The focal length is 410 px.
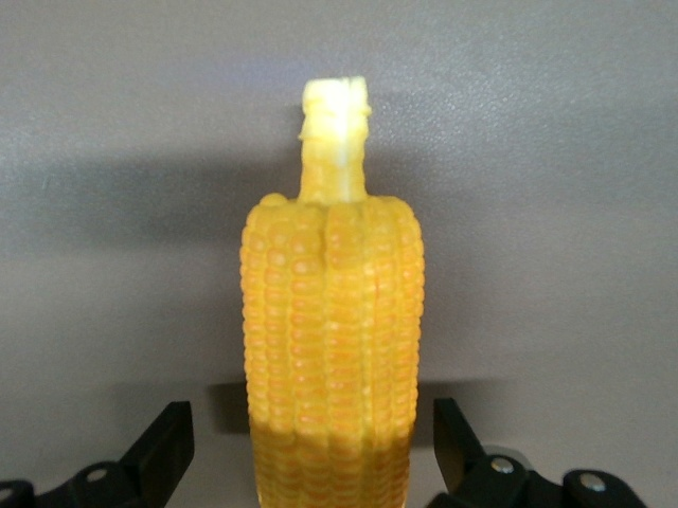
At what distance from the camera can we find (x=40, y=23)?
118 millimetres

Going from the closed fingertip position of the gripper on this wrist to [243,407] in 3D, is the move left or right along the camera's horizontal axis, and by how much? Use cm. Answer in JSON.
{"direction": "left", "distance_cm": 2.5}

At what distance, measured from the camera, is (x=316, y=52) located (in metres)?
0.119

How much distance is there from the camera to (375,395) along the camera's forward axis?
0.109 m

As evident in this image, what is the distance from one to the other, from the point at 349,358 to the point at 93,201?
96mm

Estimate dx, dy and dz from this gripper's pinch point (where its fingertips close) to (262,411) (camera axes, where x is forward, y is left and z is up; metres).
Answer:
(-0.051, 0.011, 0.017)

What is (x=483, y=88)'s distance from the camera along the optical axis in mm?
121

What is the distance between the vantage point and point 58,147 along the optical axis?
12.7 cm

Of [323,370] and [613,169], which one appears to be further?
[613,169]

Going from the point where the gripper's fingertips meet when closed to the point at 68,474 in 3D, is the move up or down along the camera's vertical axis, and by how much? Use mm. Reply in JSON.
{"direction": "down", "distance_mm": 25}

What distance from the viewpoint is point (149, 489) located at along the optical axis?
11.5cm

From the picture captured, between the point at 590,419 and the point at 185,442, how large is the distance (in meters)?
0.144

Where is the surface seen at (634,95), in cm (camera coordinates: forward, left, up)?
(12.0, -8.7, 4.7)

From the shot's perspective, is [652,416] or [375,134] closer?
[375,134]

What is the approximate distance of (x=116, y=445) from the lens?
153 millimetres

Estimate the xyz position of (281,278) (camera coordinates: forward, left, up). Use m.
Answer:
(0.102, 0.015, -0.006)

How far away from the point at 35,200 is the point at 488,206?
0.145 metres

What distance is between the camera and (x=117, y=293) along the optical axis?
0.138 meters

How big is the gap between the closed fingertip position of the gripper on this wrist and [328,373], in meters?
0.066

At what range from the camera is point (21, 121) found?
0.410ft

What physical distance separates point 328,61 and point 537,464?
0.158 metres

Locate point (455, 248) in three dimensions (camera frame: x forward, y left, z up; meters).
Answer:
(0.132, -0.037, 0.002)

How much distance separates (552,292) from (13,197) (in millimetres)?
179
